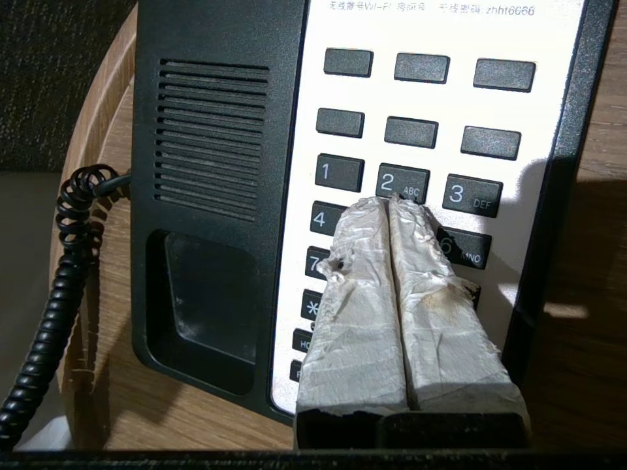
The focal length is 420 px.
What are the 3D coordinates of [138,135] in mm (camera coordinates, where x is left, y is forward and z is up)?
(65, 165, 37)

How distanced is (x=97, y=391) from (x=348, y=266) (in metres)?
0.207

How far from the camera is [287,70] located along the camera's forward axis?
0.133m

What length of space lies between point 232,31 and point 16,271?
519mm

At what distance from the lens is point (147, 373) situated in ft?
0.716

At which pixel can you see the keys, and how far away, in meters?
(406,187), 0.119 meters

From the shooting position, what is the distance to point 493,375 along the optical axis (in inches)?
2.62

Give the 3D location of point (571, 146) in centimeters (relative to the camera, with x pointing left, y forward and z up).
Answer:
(-6.4, 9.9, 2.2)

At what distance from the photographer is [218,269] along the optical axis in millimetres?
164

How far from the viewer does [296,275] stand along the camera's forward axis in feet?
0.465

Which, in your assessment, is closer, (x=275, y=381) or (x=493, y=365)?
(x=493, y=365)

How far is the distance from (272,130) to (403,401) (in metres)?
0.099

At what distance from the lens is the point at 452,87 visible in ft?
0.361

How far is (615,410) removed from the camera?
0.439 feet

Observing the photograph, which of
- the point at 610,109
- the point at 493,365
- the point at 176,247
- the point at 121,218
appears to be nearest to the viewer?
the point at 493,365

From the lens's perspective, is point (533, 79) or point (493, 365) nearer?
point (493, 365)

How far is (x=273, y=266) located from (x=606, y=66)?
0.127 m

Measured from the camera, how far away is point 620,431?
0.439 ft
